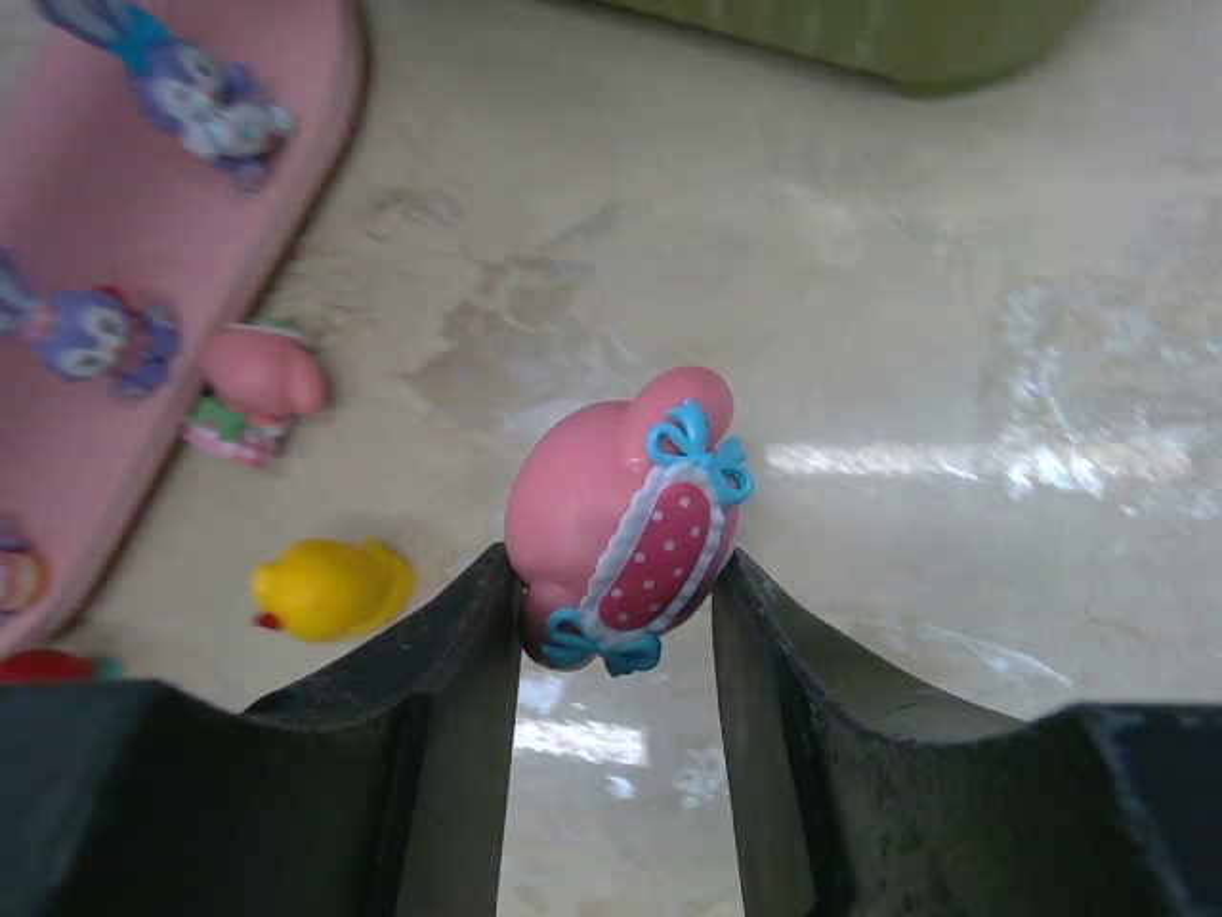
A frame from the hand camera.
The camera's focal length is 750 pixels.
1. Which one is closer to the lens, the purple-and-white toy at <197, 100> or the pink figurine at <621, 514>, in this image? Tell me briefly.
That would be the pink figurine.
